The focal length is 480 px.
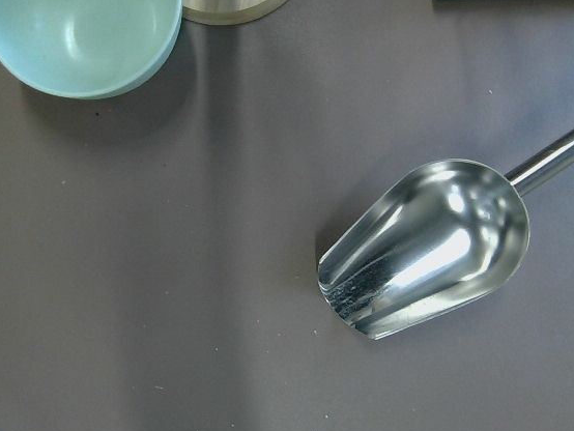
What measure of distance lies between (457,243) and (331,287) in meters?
0.095

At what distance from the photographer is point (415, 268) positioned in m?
0.344

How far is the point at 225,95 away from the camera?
1.204ft

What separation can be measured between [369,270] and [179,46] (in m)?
0.224

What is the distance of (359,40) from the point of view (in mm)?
369

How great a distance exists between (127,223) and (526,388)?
324 mm

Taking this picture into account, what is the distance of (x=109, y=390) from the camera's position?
35.9 centimetres

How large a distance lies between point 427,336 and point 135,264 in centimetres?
22.7

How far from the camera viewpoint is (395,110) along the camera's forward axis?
0.367 meters

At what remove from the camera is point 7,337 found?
1.181 feet

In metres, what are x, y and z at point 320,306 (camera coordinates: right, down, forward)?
(0.025, 0.068, 0.362)

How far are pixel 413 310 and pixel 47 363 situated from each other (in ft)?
0.904

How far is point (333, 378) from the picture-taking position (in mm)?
360

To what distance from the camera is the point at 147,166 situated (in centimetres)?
36.5

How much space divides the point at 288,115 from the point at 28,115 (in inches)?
7.91

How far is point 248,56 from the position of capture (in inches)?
14.49

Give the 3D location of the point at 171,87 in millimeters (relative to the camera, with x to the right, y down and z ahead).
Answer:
(-89, -99, 367)

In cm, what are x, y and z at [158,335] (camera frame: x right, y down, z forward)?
(-9.7, 9.0, 36.1)
